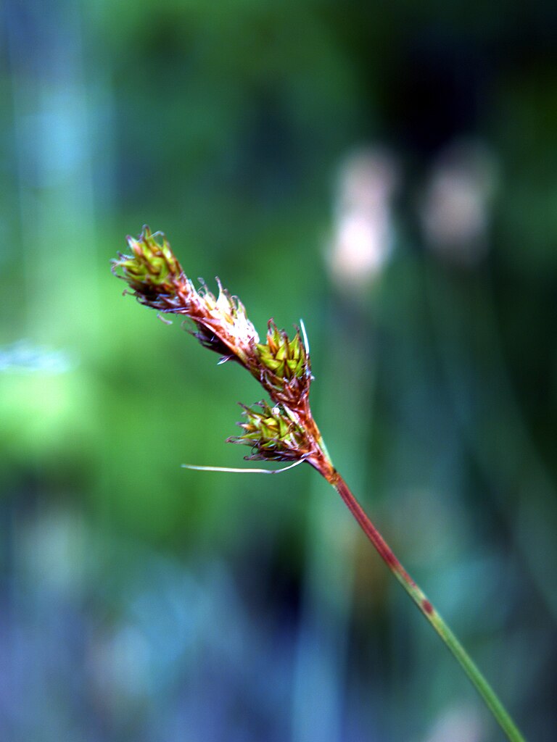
At full length, the flower cluster located at (233, 344) measures close to 2.7 centimetres.
The photo places the dried flower part located at (273, 434) at a depth of 10.4 centimetres.
